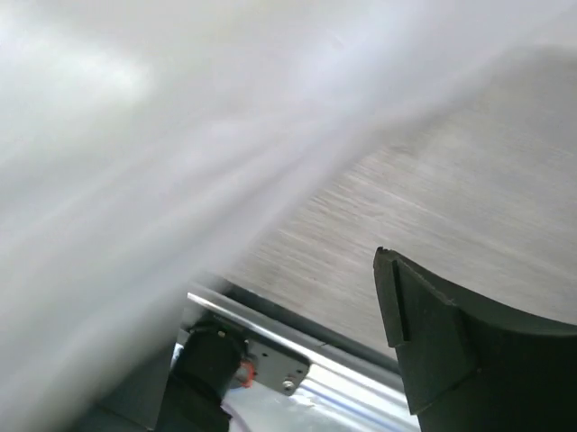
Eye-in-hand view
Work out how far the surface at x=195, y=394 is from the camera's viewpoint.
About 0.309 meters.
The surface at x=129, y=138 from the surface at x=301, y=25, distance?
About 0.163 meters.
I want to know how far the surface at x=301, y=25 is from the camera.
About 0.210 meters.
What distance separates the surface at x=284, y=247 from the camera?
About 0.301 meters.
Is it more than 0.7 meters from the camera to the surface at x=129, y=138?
No.
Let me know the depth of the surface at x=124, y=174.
About 0.298 meters.
